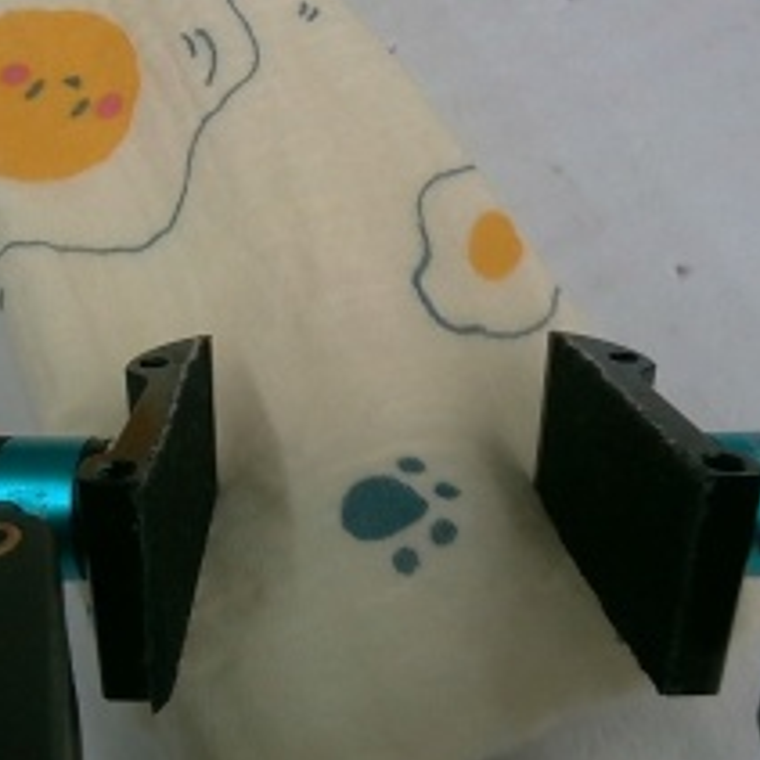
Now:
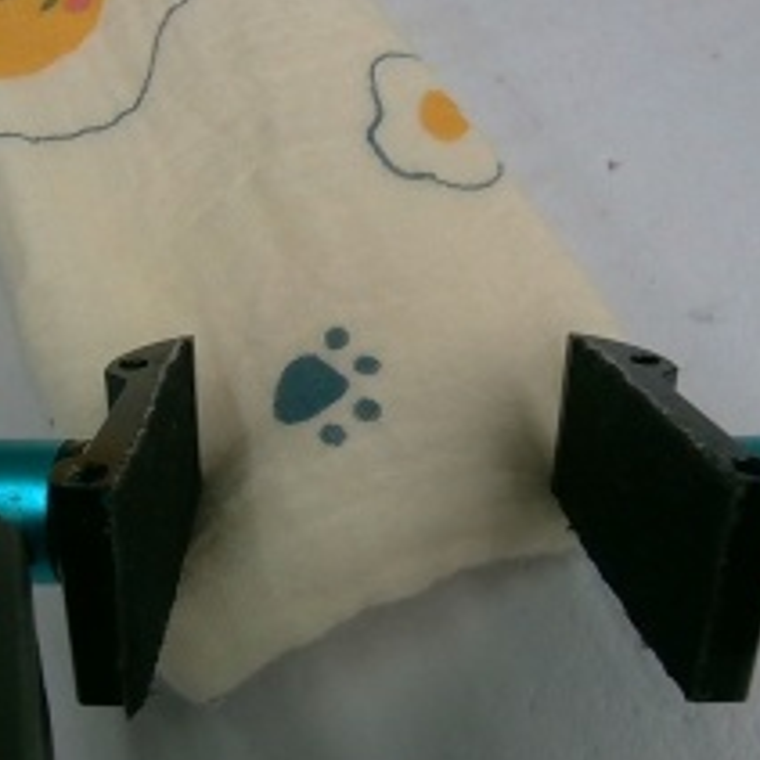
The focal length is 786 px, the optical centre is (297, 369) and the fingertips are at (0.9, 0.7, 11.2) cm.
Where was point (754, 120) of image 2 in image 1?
out of view
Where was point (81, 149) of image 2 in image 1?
[112, 267]
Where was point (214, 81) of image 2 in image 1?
[252, 203]
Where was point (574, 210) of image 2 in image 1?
[640, 326]
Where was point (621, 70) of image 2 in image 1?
[690, 156]
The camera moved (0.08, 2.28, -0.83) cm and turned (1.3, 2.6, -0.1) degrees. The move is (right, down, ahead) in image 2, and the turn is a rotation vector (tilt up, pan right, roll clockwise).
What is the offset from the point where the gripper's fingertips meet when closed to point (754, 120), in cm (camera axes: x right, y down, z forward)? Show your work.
In image 1: out of view, so can't triangulate
Depth by eye: about 13.9 cm
Right of the camera: about 8.2 cm
Down from the camera: about -4.5 cm
Offset = (right, down, depth) - fingertips = (8.2, -4.5, 13.9) - (0.9, 0.7, 11.2) = (7.3, -5.2, 2.7) cm
Between the fingers? no
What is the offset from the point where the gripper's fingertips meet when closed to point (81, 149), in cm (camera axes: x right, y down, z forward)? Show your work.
In image 1: (112, 267)
Lens distortion: small
With the camera's turn undone = (112, 267) rotated by (-1.3, -2.6, 0.1) degrees = (75, 284)
Shift in y = 284 - 149 = 135 px
Pixels from centre = 284 - 369 = -85 px
Depth = (focal length * move down - pixels from centre * move ahead) / shift = (786 * 2.28 - (-85) * (-0.83)) / 135 = (1792.08 - 70.55) / 135 = 1721.53 / 135 = 12.8 cm
Right of the camera = (x - centre x) * depth / focal length = (81 - 297) * 12.8 / 786 = -3.5 cm
Down from the camera = (y - centre y) * depth / focal length = (149 - 369) * 12.8 / 786 = -3.6 cm
Offset = (right, down, depth) - fingertips = (-3.5, -3.6, 12.8) - (0.9, 0.7, 11.2) = (-4.4, -4.3, 1.6) cm
Between the fingers? no
